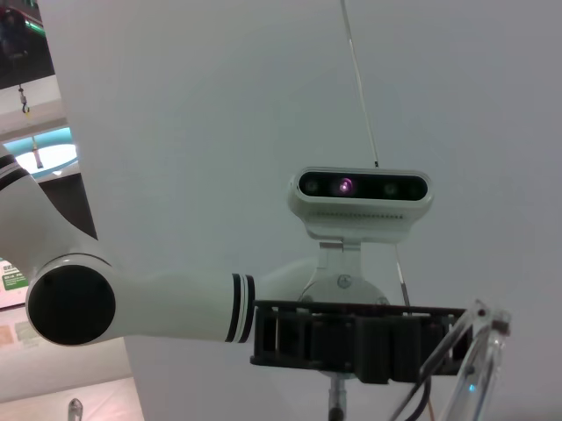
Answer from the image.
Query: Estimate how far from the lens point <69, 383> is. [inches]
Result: It's roughly 128.3 inches from the lens.
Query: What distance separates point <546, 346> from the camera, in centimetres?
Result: It's roughly 67.6 centimetres from the lens.
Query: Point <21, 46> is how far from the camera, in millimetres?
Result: Its depth is about 3706 millimetres.
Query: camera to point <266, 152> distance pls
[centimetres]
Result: About 66.0 centimetres from the camera.
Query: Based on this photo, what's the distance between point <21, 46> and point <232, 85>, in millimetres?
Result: About 3664 millimetres, straight-line.
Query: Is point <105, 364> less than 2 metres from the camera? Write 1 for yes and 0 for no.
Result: 0
